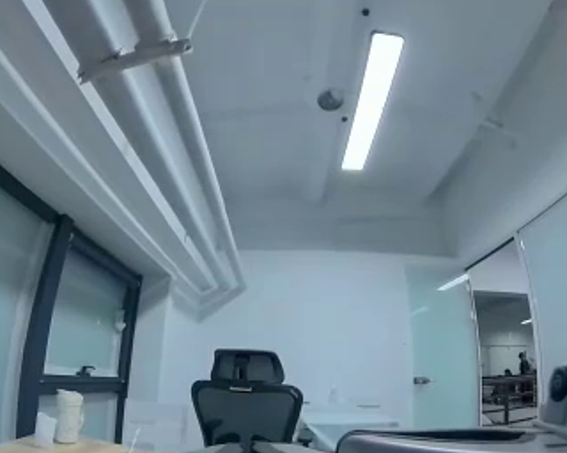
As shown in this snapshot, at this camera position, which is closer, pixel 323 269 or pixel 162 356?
pixel 162 356

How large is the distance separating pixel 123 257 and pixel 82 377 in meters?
0.865

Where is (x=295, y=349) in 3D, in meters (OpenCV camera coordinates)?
(0.148, 1.255, 2.565)

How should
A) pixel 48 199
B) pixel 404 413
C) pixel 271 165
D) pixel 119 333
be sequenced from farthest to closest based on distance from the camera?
pixel 271 165, pixel 404 413, pixel 119 333, pixel 48 199

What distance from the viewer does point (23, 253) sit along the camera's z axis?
935 mm

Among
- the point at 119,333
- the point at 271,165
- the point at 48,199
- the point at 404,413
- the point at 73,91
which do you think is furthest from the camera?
the point at 271,165

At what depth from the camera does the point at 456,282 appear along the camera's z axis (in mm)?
3074

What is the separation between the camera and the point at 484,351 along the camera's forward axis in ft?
9.101

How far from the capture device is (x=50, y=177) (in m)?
0.933

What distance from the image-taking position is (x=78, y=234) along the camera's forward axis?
1274mm

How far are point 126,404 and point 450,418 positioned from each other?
3.133 metres

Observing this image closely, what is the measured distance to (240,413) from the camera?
960 mm

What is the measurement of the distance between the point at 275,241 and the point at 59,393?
2.787 m

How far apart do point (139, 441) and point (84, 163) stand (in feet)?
4.760

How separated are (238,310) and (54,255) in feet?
6.605

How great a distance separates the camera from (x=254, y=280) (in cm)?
297.7

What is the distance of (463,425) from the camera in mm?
2158

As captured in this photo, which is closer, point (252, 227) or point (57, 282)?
point (57, 282)

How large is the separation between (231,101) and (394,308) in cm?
266.6

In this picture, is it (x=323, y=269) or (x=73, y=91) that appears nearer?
(x=73, y=91)

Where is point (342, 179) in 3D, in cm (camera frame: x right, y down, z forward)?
(73.3, -59.1, 344.5)

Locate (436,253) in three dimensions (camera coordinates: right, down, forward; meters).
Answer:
(1.945, 0.264, 3.271)

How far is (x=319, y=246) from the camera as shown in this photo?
10.629 ft
